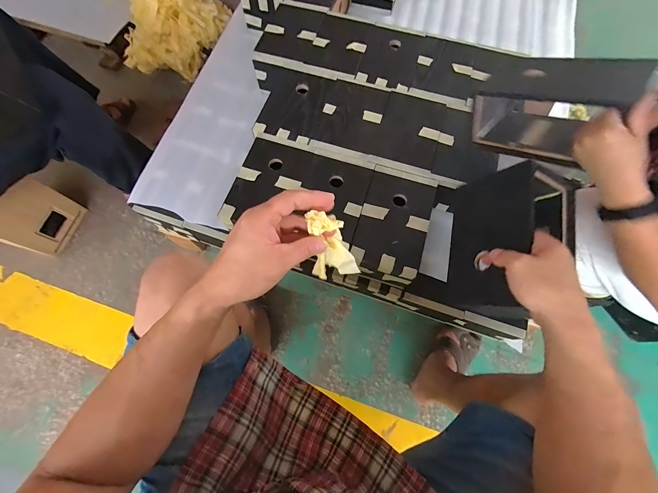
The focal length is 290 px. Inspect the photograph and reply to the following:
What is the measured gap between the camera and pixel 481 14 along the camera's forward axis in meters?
0.99

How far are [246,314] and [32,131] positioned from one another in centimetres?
58.6

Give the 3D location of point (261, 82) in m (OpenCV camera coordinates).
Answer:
(-0.187, -0.452, 0.796)

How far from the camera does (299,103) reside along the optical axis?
67.8 cm

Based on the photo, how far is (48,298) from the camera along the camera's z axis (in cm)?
92.0

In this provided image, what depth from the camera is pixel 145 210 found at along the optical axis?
2.377ft

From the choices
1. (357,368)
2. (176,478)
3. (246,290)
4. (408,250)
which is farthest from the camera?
(357,368)

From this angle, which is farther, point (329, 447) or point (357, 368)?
point (357, 368)

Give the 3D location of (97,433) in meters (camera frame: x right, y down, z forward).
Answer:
(-0.224, 0.181, 0.279)

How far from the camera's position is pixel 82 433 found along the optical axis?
27.9 centimetres

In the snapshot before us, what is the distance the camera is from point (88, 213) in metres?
0.97

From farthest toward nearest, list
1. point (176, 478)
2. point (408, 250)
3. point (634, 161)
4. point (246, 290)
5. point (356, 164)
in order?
point (356, 164)
point (408, 250)
point (634, 161)
point (176, 478)
point (246, 290)

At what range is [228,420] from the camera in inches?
14.55

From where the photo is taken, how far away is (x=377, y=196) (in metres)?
0.60

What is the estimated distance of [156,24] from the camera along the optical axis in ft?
3.35

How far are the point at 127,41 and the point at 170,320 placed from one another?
1.38 metres

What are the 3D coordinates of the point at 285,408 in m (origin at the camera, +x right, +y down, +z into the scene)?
(-0.067, 0.250, 0.446)

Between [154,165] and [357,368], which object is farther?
[357,368]

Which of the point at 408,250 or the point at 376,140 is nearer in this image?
the point at 408,250

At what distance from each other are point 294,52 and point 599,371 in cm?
85.5

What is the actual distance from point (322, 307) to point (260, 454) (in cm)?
53.3

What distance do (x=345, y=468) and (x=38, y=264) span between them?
3.664 ft

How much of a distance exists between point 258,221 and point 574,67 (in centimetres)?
68.2
